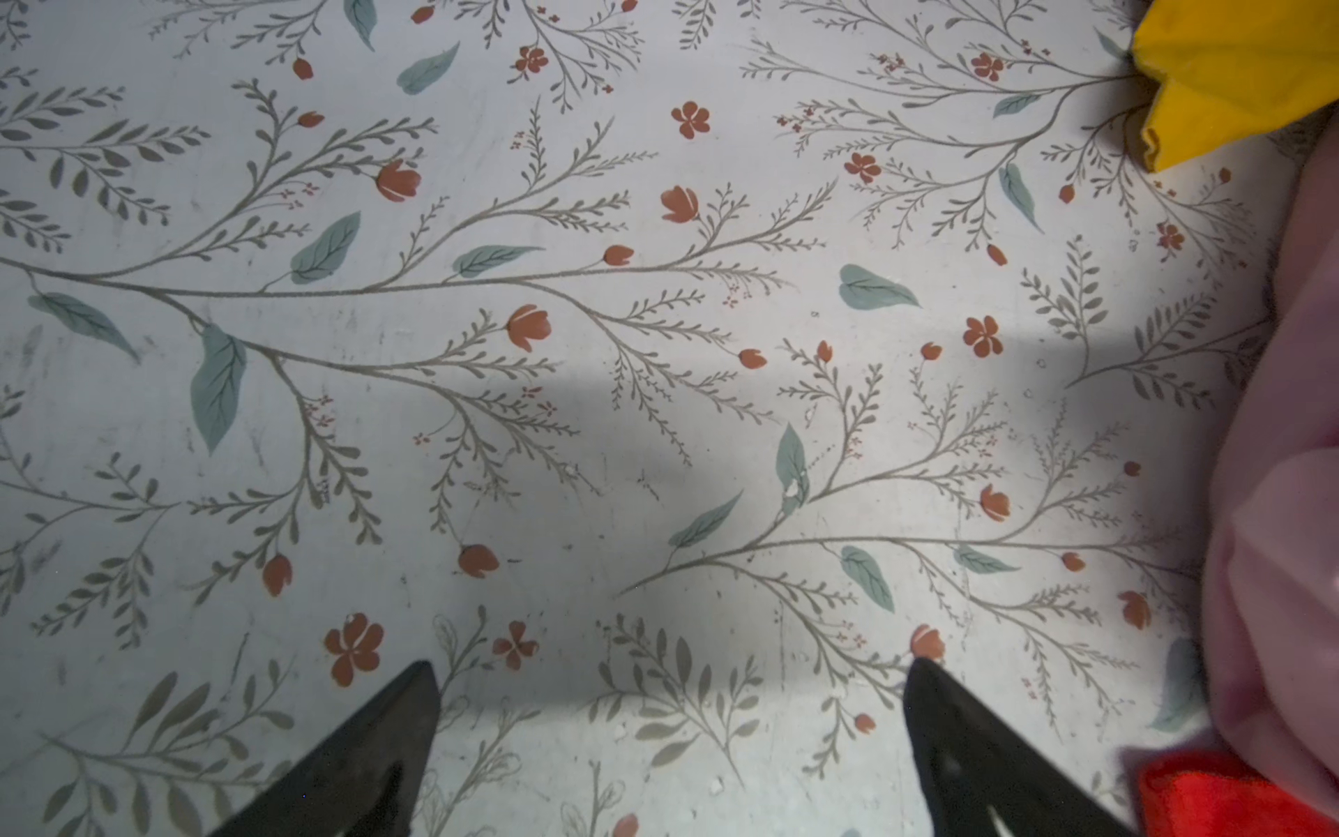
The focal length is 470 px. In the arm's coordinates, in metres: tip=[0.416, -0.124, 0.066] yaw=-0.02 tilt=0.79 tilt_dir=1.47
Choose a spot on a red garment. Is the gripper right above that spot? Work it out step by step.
Red garment: pixel (1201, 792)
Where the gripper would land: (651, 654)
Gap right in the picture ≈ 0.165 m
Gap up in the picture ≈ -0.037 m
Picture right, in the arm's axes = (cos(yaw), sin(yaw)) = (cos(-0.02), sin(-0.02)) = (1.000, -0.020)
Picture up, in the arm's axes = (-sin(yaw), cos(yaw)) = (0.020, 1.000)
Move = gap right × picture right + gap up × picture up = 0.165 × (1.000, -0.020) + (-0.037) × (0.020, 1.000) = (0.164, -0.040) m
Target = tip + move = (0.416, -0.124) + (0.164, -0.040) = (0.580, -0.164) m
Length of the move = √(0.164² + (-0.040)²) = 0.169 m
Lined up (within 0.02 m)? 0.169 ≥ 0.02, so no
